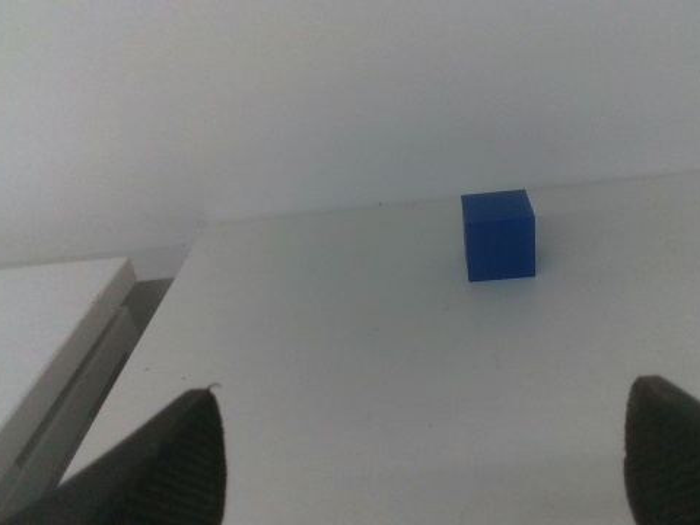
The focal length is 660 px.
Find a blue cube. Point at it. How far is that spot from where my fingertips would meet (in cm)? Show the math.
Where the fingertips would meet: pixel (430, 424), depth ≈ 11.9 cm
Blue cube: pixel (498, 212), depth ≈ 49.4 cm
Forward = object depth − fingertip depth = 49.4 − 11.9 = 37.5 cm
Right of the fingertips ≈ 6.2 cm
Down from the fingertips ≈ -6.9 cm
Straight-line distance = √(forward² + right² + down²) = √(37.5² + 6.2² + (-6.9)²) = 38.6 cm
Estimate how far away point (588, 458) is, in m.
0.35
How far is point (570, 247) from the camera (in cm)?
54.6
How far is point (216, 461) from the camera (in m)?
0.11
